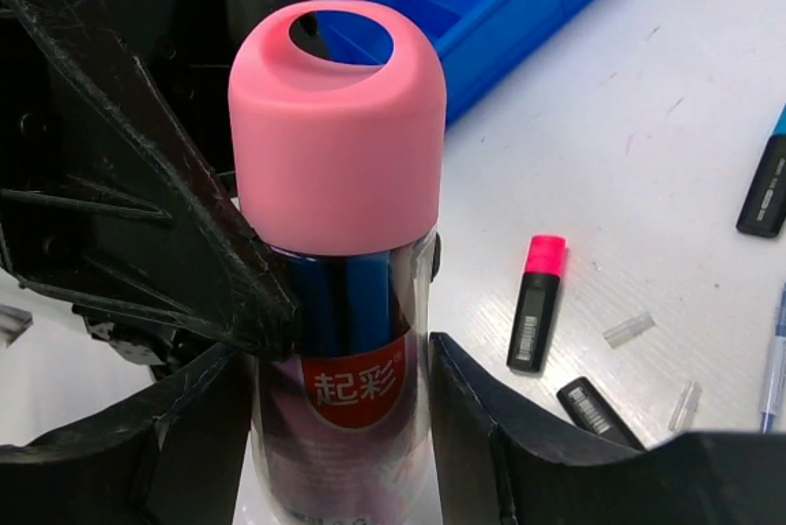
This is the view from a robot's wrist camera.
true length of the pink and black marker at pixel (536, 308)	10.4 cm
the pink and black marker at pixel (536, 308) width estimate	2.6 cm
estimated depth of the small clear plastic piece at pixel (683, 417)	32.6 cm
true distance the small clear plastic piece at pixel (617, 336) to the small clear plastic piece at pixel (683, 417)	6.4 cm
